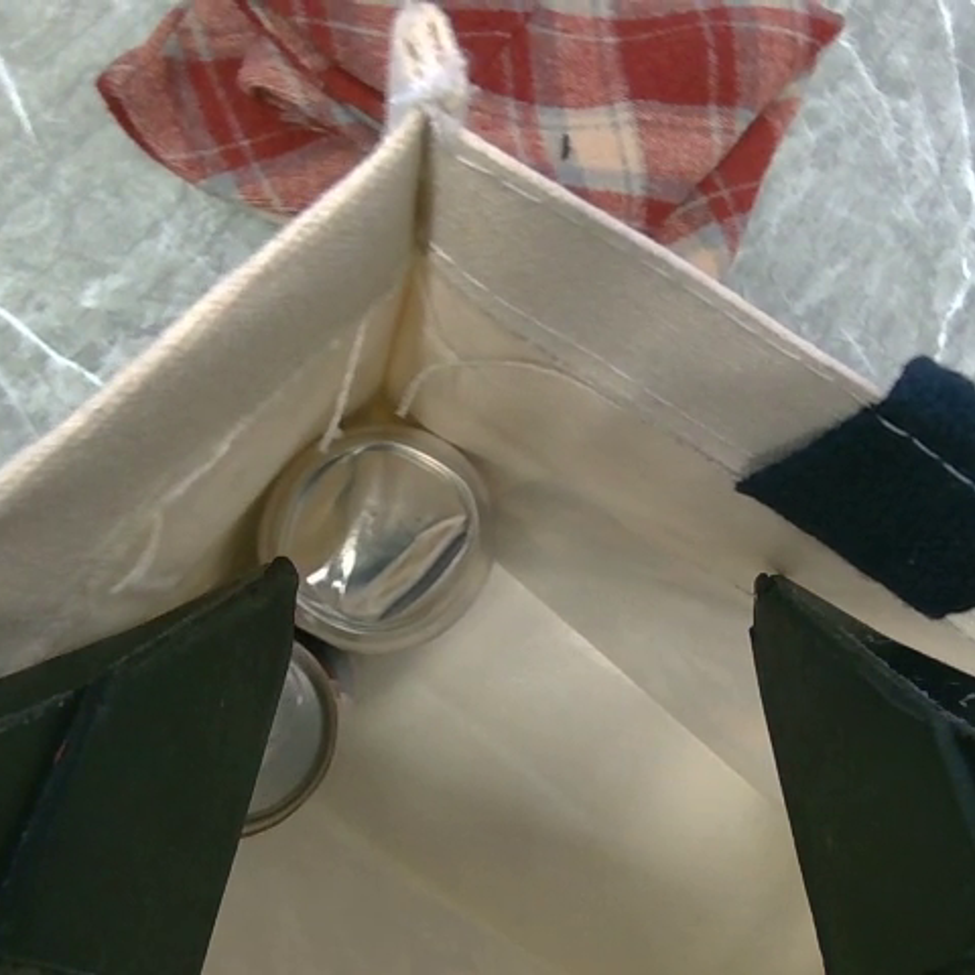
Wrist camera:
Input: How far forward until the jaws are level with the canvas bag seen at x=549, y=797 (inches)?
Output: That'd be 1.2 in.
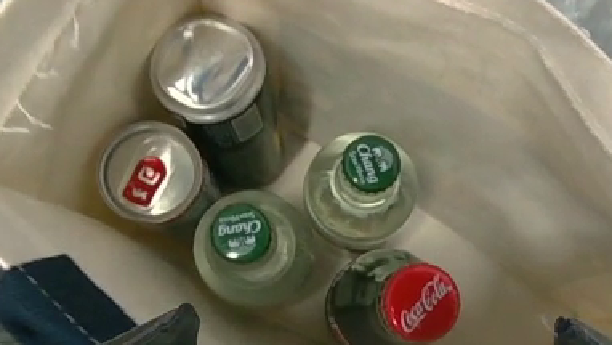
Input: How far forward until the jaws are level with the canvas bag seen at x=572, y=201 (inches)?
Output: That'd be 5.9 in.
